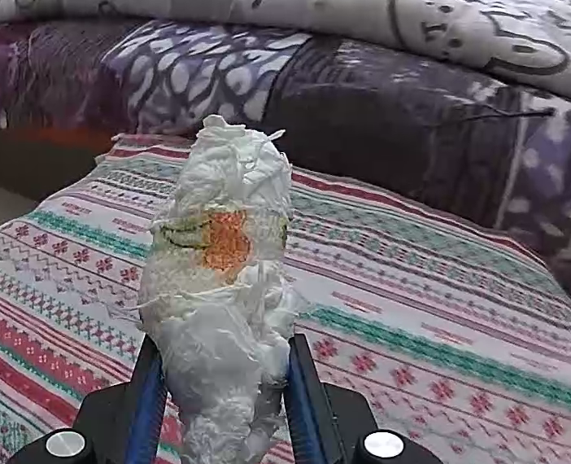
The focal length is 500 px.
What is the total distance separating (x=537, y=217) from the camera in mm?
438

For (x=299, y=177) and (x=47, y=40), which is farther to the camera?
(x=47, y=40)

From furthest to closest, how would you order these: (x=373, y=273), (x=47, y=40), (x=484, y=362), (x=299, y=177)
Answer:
(x=47, y=40), (x=299, y=177), (x=373, y=273), (x=484, y=362)

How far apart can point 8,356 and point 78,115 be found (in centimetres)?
41.3

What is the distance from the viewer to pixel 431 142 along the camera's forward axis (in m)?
0.47

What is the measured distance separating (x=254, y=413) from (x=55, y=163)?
809 mm

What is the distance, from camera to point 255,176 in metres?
0.12

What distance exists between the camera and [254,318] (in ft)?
0.35

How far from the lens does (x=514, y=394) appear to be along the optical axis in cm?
30.4

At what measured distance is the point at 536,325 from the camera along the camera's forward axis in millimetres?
356

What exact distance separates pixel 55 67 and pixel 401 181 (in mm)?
531

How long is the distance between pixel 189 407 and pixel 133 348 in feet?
0.86

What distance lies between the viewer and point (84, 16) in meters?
0.74

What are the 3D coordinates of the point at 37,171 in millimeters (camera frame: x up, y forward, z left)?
(114, 854, 462)

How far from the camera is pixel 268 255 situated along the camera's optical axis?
117 millimetres

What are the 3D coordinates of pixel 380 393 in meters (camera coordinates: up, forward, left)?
(-0.104, 0.312, -0.063)

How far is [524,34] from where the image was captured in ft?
1.57

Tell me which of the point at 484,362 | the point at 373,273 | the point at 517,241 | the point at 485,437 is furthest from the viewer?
the point at 517,241

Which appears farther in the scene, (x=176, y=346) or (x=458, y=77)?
(x=458, y=77)

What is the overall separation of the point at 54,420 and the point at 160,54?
18.61 inches

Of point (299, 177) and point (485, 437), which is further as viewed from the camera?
point (299, 177)

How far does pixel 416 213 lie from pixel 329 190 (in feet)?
0.28

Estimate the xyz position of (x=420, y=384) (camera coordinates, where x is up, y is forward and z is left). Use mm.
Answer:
(-100, 315, -91)
